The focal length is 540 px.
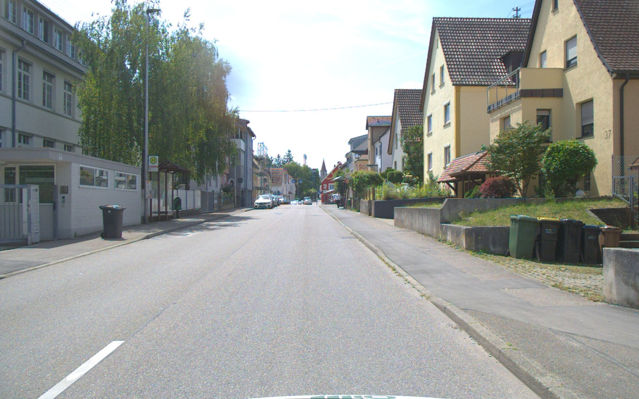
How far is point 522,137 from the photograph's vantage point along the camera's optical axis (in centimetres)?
2115

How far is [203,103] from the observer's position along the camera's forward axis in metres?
30.1

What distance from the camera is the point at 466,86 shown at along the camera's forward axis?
34.7m

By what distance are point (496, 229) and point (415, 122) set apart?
35371 mm

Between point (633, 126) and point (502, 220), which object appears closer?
point (502, 220)

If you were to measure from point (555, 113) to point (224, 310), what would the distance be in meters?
19.9

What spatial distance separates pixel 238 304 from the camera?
7228 mm

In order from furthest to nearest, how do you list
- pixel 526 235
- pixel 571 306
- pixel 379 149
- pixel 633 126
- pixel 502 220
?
pixel 379 149 → pixel 633 126 → pixel 502 220 → pixel 526 235 → pixel 571 306

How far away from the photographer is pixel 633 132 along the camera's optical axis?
62.6 feet

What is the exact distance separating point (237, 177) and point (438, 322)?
59208 mm

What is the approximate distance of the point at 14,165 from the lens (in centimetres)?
1790

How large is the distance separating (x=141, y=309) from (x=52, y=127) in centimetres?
2526

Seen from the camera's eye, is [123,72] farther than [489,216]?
Yes

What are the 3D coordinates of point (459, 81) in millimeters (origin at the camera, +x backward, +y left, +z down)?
(-34666, -8706, -7064)

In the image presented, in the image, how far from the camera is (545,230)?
1374cm

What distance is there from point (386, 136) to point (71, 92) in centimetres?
4102

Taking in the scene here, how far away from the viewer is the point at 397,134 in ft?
181

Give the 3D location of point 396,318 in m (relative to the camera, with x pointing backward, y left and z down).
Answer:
(-6.66, -0.89, 1.44)

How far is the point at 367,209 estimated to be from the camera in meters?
35.2

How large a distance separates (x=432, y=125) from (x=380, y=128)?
104 feet

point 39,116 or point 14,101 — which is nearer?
point 14,101

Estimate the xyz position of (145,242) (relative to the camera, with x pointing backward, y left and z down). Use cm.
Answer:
(-1705, 570, 142)

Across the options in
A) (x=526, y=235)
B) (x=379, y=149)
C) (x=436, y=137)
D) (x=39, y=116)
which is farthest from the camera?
(x=379, y=149)
